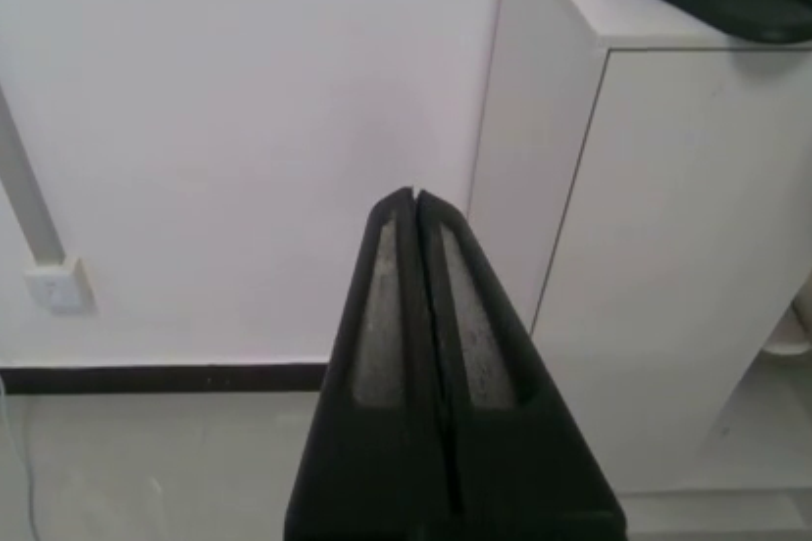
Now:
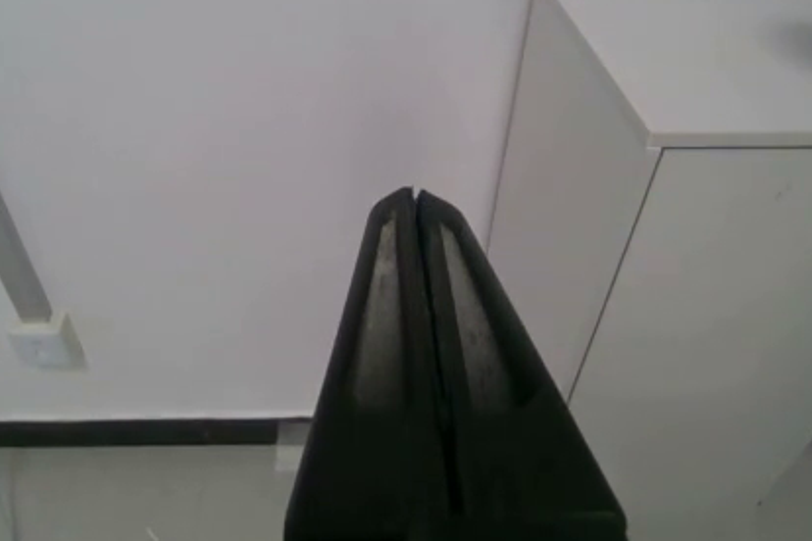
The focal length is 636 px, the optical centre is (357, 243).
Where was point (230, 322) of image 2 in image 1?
[233, 266]
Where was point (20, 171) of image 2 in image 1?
[40, 116]
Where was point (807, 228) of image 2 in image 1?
[739, 128]
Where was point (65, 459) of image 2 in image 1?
[76, 405]
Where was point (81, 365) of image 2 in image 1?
[92, 308]
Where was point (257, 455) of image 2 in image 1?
[258, 400]
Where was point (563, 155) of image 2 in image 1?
[533, 81]
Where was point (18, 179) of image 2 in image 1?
[38, 123]
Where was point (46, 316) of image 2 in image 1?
[59, 259]
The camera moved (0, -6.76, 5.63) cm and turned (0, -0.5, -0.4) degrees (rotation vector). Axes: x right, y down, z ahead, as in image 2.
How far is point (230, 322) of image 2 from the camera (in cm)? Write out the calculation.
In image 1: (233, 266)
Lens distortion: small
Without the rotation = (233, 266) rotated by (0, 0.5, 0.4) degrees = (239, 265)
Shift in y = 265 - 322 = -57 px
Pixels from centre = 265 - 243 = 22 px
Depth = (focal length × move down - pixels from centre × move ahead) / shift = (636 × (-6.76) - 22 × 5.63) / (-57) = (-4299.36 - 123.86) / (-57) = -4423.22 / (-57) = 77.6 cm
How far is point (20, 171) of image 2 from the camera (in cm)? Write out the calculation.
In image 1: (40, 116)
Lens distortion: small
Without the rotation = (40, 116) rotated by (0, 0.5, 0.4) degrees = (48, 114)
Shift in y = 114 - 171 = -57 px
Pixels from centre = 114 - 243 = -129 px
Depth = (focal length × move down - pixels from centre × move ahead) / shift = (636 × (-6.76) - (-129) × 5.63) / (-57) = (-4299.36 - (-726.27)) / (-57) = -3573.09 / (-57) = 62.7 cm
